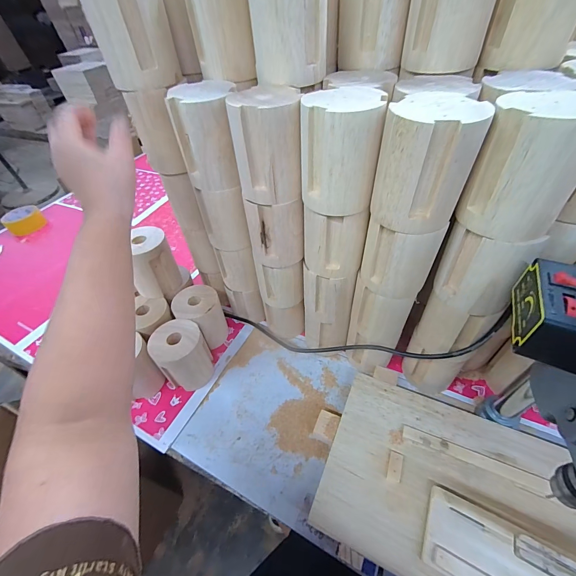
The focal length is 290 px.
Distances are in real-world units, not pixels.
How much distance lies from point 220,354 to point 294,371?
5.63 inches

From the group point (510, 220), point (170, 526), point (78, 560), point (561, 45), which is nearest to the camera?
point (78, 560)

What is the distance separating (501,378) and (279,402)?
0.346 m

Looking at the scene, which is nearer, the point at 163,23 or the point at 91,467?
the point at 91,467

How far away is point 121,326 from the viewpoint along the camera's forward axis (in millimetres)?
250

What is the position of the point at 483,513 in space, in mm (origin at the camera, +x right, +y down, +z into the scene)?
(222, 256, 326)

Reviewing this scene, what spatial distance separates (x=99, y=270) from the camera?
251 millimetres

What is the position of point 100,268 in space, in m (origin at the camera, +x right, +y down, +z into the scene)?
(-0.165, -0.017, 0.252)

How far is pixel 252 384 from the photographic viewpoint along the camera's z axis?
49.7 cm

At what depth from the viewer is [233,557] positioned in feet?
2.851

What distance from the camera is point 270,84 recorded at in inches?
12.36

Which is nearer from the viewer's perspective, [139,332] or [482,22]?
[482,22]

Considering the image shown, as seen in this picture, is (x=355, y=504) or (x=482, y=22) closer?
(x=482, y=22)

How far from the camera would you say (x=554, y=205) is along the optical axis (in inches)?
9.26

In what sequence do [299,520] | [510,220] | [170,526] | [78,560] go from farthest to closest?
[170,526]
[299,520]
[510,220]
[78,560]

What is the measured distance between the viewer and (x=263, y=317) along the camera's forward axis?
0.563 meters

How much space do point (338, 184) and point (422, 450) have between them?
356 mm

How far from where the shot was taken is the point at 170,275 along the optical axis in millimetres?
500

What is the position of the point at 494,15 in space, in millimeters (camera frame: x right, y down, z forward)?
(211, -278, 293)

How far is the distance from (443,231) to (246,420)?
0.385m

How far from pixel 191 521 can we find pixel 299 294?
937 mm

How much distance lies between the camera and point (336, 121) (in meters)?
0.242

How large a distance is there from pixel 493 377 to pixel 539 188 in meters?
0.345
